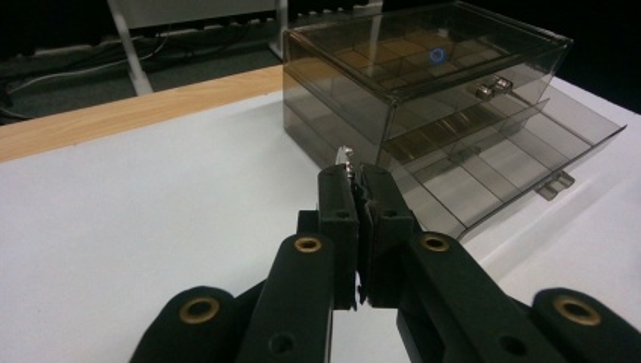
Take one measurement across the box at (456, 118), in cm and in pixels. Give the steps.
True span: about 26.7 cm
Opposite edges: (300, 145), (571, 100)
Span in the image = sqrt((571 - 300)^2 + (145 - 100)^2) = 275 px
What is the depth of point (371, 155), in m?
0.23
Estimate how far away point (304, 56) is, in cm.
26.3
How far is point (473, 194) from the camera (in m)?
0.30
